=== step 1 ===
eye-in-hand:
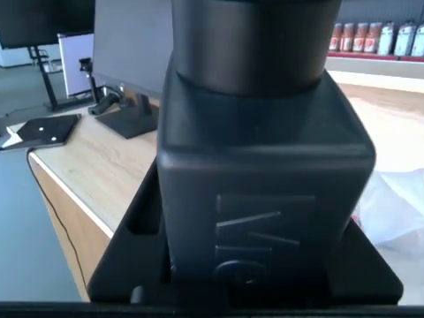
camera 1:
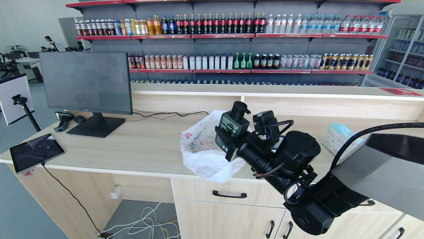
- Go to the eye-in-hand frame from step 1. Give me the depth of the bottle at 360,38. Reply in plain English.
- Somewhere near 72.5 inches.
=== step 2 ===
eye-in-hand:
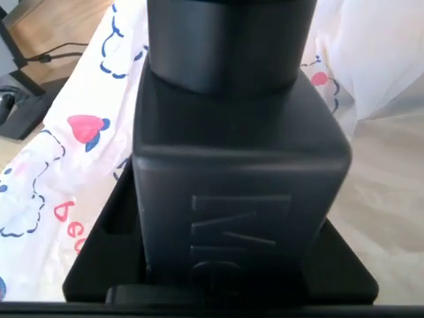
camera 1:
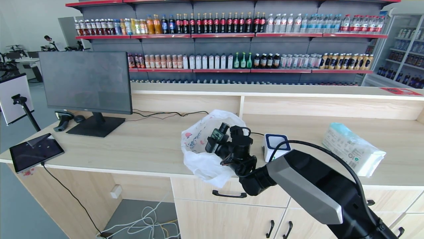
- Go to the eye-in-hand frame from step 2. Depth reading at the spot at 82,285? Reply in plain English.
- The spot at 82,285 sits about 2.5 inches away.
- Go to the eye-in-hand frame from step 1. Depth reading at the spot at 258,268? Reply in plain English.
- About 2.7 inches.
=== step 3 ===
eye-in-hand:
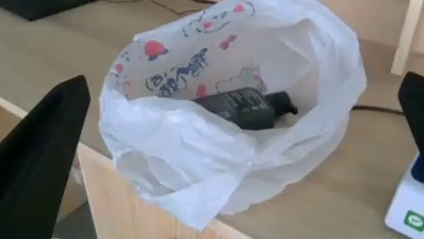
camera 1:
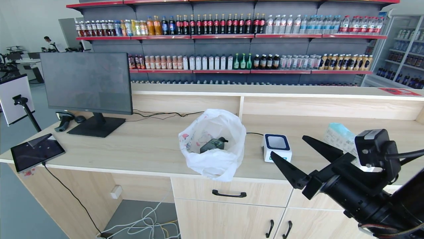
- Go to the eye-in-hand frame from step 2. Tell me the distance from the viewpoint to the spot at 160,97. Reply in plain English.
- 2.3 inches from the camera.
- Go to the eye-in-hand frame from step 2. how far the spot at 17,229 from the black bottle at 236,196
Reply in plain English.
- Roughly 5.3 inches.
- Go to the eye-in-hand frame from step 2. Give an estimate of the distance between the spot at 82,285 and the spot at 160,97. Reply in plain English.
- Around 1.8 inches.
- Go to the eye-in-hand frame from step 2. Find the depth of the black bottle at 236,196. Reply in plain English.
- Its depth is about 2.1 inches.
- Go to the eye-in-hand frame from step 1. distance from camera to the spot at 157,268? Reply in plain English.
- The spot at 157,268 sits about 2.7 inches away.
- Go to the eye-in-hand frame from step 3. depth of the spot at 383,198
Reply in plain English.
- The spot at 383,198 sits about 15.2 inches away.
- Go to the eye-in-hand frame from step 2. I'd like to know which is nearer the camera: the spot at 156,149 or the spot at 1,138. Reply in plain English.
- The spot at 156,149 is in front.
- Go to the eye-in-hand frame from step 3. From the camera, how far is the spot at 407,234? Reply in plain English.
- It's 13.4 inches away.
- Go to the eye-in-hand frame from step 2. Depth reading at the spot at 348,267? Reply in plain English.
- Around 2.9 inches.
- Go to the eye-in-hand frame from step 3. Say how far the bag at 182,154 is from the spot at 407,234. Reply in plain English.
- Straight line: 7.9 inches.
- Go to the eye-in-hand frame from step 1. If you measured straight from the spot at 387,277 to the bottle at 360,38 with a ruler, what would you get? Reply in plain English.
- My estimate is 84.1 inches.
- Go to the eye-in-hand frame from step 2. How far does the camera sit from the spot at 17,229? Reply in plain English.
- 5.4 inches or so.
